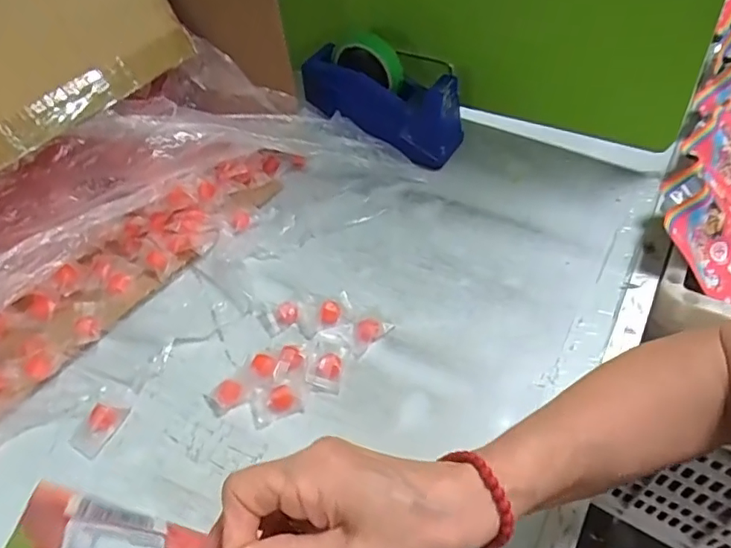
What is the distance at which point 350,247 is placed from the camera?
0.63 metres

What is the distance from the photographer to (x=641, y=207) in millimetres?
634

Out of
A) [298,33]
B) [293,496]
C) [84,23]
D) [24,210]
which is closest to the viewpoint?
[293,496]

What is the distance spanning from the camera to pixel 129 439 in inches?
19.00

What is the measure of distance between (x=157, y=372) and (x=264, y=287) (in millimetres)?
138

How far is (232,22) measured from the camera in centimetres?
61.2

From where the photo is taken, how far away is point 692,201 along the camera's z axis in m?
0.54

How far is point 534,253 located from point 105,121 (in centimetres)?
46.8

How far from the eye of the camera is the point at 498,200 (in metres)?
0.66

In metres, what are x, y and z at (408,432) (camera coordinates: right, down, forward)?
(0.038, 0.139, 0.474)

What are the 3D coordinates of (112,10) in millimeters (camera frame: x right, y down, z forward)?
(-253, -264, 542)

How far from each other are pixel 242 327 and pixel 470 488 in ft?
1.18

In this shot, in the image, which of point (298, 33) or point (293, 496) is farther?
point (298, 33)

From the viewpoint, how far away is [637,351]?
0.34 m

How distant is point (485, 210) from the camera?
0.65 meters

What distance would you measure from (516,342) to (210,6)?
19.48 inches

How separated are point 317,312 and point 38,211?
0.898ft

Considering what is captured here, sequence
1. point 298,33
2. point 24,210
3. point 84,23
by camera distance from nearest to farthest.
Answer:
point 24,210
point 84,23
point 298,33

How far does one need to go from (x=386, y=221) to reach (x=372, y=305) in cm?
12.5

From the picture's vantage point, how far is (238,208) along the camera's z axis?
0.66 meters

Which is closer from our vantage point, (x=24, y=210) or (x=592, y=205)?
(x=24, y=210)

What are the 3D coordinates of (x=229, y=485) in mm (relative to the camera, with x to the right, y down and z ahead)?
(-60, 93, 236)

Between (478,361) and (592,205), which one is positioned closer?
(478,361)
